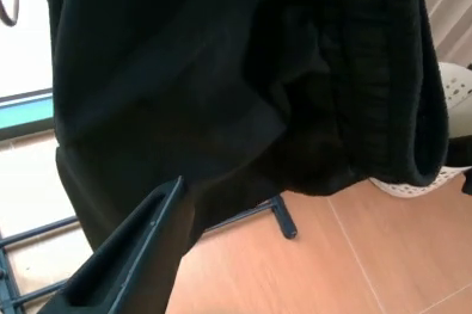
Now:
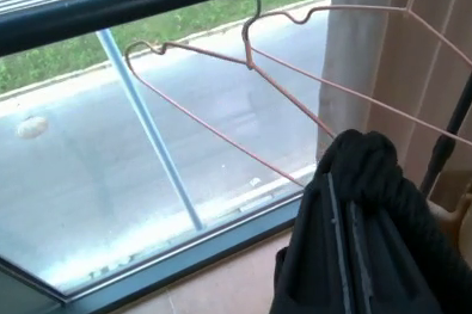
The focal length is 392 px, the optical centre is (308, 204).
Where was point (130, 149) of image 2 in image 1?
out of view
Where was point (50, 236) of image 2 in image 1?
out of view
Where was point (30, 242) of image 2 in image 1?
out of view
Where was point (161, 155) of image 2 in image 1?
out of view
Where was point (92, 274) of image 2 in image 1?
out of view
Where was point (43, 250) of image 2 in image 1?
out of view
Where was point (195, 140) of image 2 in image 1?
out of view
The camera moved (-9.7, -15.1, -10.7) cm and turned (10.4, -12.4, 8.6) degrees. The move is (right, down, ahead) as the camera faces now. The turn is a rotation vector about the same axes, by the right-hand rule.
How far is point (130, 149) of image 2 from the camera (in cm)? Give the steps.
Match in image 1: out of view, so can't triangulate
Estimated depth ≈ 104.8 cm
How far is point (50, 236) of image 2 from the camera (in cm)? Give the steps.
Match in image 1: out of view, so can't triangulate
Estimated depth ≈ 116.1 cm
